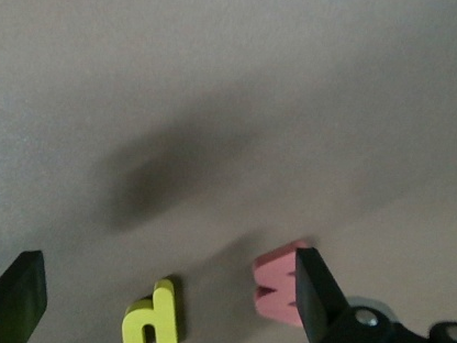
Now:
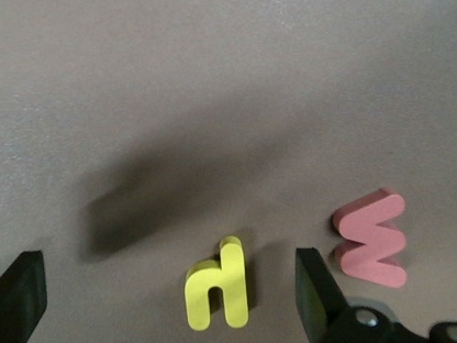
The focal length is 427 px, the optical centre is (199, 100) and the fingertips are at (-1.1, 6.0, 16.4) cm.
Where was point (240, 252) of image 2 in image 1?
[170, 296]
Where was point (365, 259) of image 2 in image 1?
[276, 303]
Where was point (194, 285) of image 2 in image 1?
[130, 322]
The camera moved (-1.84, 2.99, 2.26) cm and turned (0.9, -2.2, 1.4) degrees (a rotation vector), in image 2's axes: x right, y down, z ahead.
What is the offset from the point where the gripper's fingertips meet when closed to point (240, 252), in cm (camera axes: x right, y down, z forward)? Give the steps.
Same point in image 1: (170, 296)
Lens distortion: small
Without the rotation = (170, 296) rotated by (-0.9, 2.2, -1.4) degrees = (191, 304)
Disparity in y = 304 − 252 = 52 px
Pixels from centre = 304 − 100 = 204 px
Depth = (focal length × move down − pixels from centre × move ahead) / disparity = (427 × 2.99 − 204 × 2.26) / 52 = (1276.73 − 461.04) / 52 = 815.69 / 52 = 15.7 cm
Right of the camera = (x − centre x) × depth / focal length = (240 − 199) × 15.7 / 427 = 1.5 cm
Down from the camera = (y − centre y) × depth / focal length = (252 − 100) × 15.7 / 427 = 5.6 cm
From the fingertips = (right, down, depth) − fingertips = (1.5, 5.6, 15.7) − (-1.1, 6.0, 16.4) = (2.6, -0.4, -0.7) cm
Would closing now pinch that exact spot? maybe
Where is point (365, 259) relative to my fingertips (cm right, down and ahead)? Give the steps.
Same point in image 1: (276, 303)
Lens distortion: small
Without the rotation = (276, 303) rotated by (-0.9, 2.2, -1.4) degrees = (299, 311)
Disparity in x = 299 − 365 = -66 px
Pixels from centre = 299 − 199 = 100 px
Depth = (focal length × move right − pixels from centre × move ahead) / disparity = (427 × (-1.84) − 100 × 2.26) / (-66) = (-785.68 − 226) / (-66) = -1011.68 / (-66) = 15.3 cm
Right of the camera = (x − centre x) × depth / focal length = (365 − 199) × 15.3 / 427 = 5.9 cm
Down from the camera = (y − centre y) × depth / focal length = (259 − 100) × 15.3 / 427 = 5.7 cm
From the fingertips = (right, down, depth) − fingertips = (5.9, 5.7, 15.3) − (-1.1, 6.0, 16.4) = (7.0, -0.3, -1.1) cm
Would closing now pinch that exact spot? no
